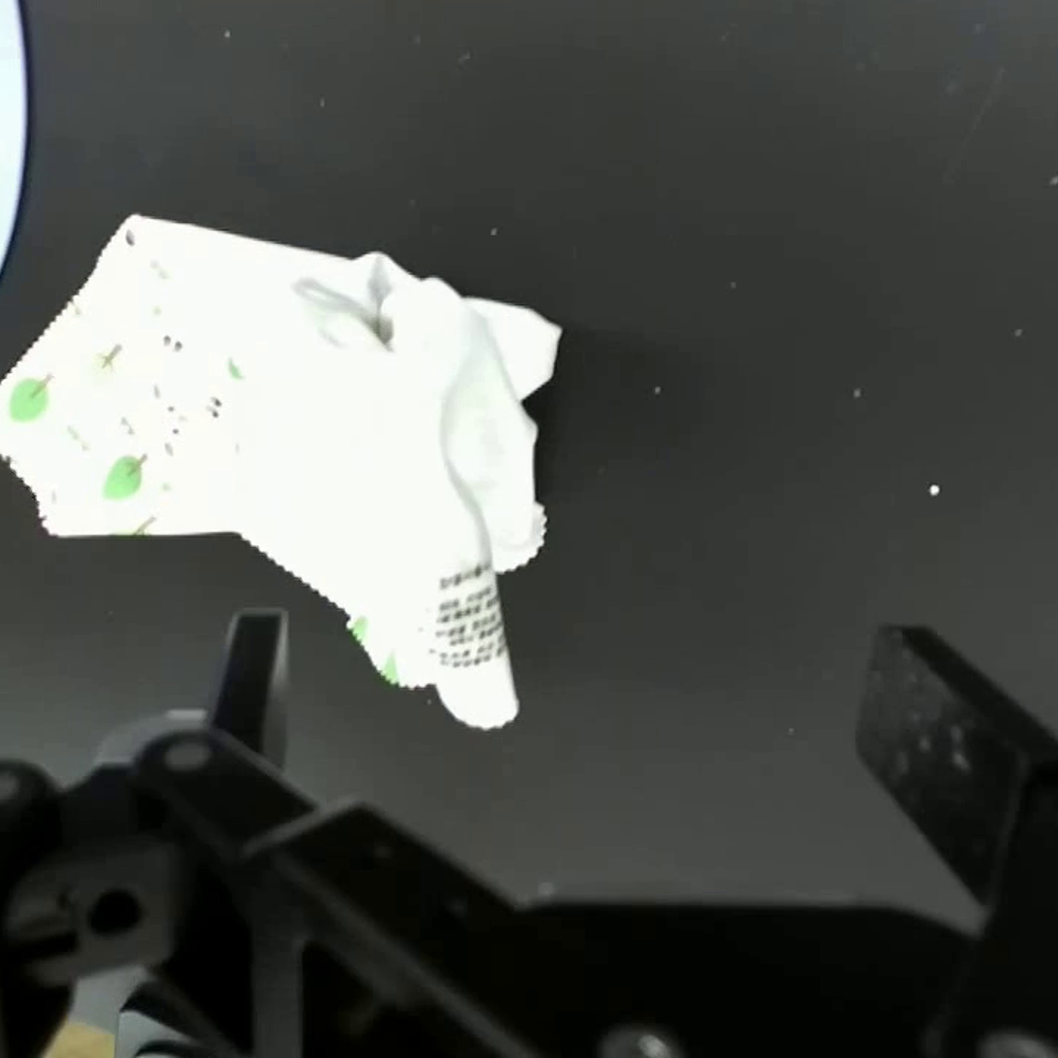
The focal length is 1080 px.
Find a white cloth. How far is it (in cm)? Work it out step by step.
Pixel: (193, 420)
Edges: (59, 316), (543, 537)
Span in pixels = sqrt((543 - 59)^2 + (537 - 316)^2) = 532 px
Physical span ≈ 15.8 cm
Distance from the camera = focal length * physical span / span in pixels = 1080 * 15.8 / 532 = 32.1 cm
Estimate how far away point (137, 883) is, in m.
0.113
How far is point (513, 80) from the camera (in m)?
0.253
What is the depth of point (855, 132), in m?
0.236
